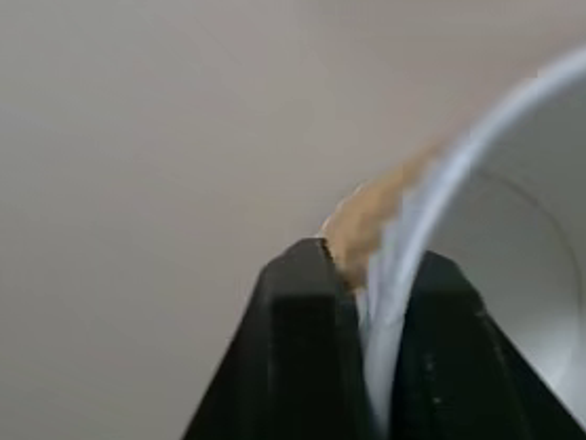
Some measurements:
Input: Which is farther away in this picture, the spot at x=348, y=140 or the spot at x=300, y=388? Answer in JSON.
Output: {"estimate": "spot at x=348, y=140"}
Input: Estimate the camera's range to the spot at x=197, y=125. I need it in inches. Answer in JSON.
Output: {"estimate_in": 6.3}
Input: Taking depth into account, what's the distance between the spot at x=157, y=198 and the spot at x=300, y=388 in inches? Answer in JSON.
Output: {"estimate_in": 4.0}
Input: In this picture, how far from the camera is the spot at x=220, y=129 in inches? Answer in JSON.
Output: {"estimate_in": 6.4}
